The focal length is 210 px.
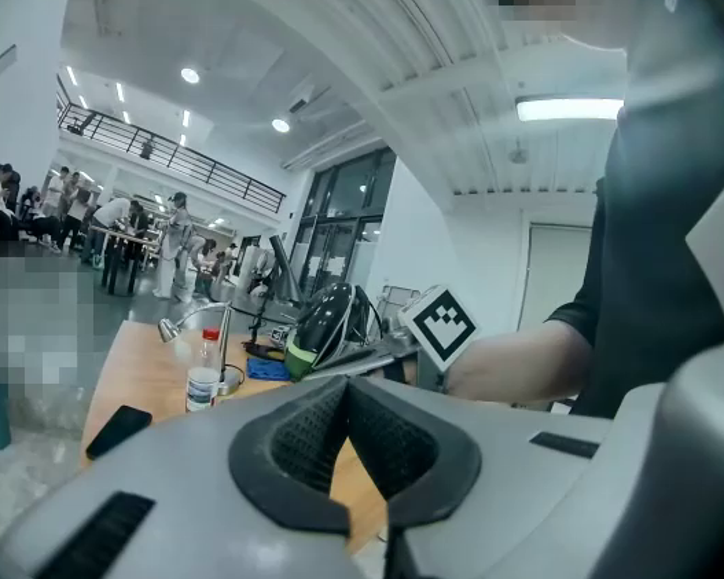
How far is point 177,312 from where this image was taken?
211.9 centimetres

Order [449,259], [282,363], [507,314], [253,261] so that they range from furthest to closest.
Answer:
[253,261]
[449,259]
[507,314]
[282,363]

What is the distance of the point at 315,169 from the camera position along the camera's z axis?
5406mm

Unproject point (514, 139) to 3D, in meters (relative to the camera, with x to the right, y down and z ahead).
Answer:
(1.532, -1.437, 1.514)

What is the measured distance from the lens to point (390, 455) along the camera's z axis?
7.6 cm

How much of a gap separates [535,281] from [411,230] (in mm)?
1948

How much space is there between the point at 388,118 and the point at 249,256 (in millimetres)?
4820

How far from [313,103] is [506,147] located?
12.669 ft

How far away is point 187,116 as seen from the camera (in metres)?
3.005

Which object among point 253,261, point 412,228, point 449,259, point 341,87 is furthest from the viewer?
point 253,261

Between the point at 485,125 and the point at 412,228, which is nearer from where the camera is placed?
the point at 485,125

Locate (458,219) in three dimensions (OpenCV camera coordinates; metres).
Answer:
(1.442, -1.026, 2.864)

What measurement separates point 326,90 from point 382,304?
416.9cm

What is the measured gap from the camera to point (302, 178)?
545.5cm

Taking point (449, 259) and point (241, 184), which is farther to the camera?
point (241, 184)

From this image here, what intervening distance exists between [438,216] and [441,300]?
326.7 cm

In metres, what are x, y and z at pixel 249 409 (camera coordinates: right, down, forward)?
(-0.043, 0.048, 0.069)

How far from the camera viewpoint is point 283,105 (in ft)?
11.296

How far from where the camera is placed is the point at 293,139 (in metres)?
4.521

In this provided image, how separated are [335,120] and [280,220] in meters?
3.207

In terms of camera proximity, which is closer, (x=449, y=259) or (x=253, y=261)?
(x=449, y=259)

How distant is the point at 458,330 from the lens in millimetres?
197

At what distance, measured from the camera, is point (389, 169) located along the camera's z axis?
13.262 ft
